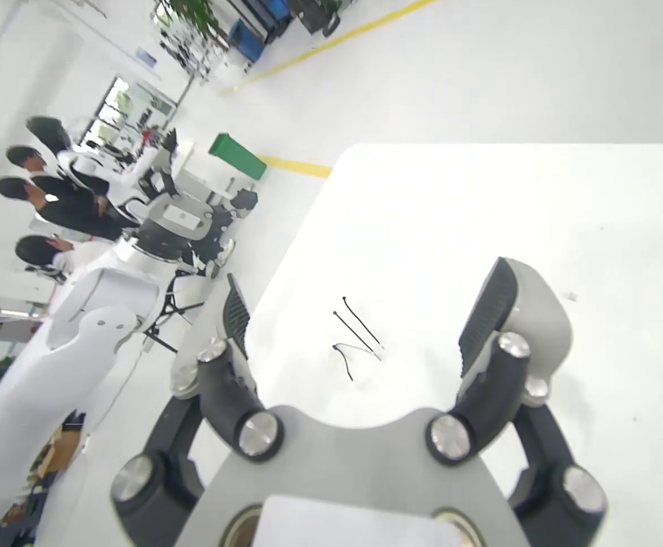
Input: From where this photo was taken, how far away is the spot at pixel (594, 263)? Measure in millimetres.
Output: 221 mm
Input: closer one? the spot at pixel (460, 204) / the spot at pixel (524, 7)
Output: The spot at pixel (460, 204)
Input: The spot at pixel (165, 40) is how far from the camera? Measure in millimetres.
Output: 4972 mm
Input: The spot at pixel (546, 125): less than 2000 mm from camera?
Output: Yep
